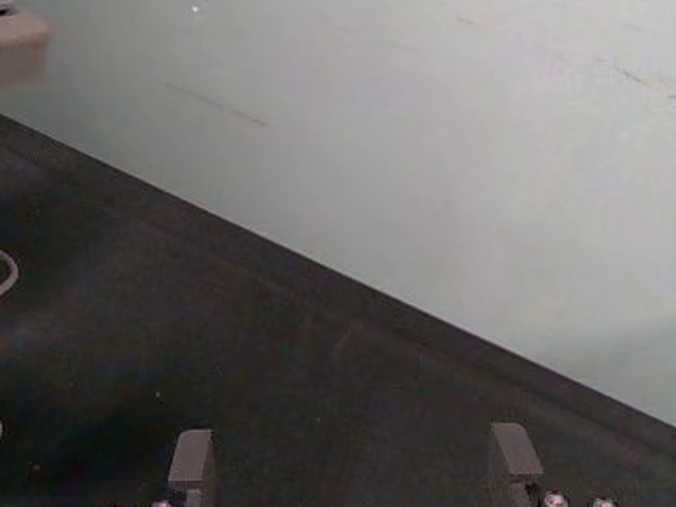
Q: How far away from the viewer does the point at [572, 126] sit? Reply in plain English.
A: Measured from the camera, the point at [572, 126] is 26 in away.
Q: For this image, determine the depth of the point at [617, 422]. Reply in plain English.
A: The z-distance from the camera to the point at [617, 422] is 15 in.
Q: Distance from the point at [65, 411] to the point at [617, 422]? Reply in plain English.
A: The vector from the point at [617, 422] to the point at [65, 411] has a length of 11 in.
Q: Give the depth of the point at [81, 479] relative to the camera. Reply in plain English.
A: The z-distance from the camera to the point at [81, 479] is 10 in.
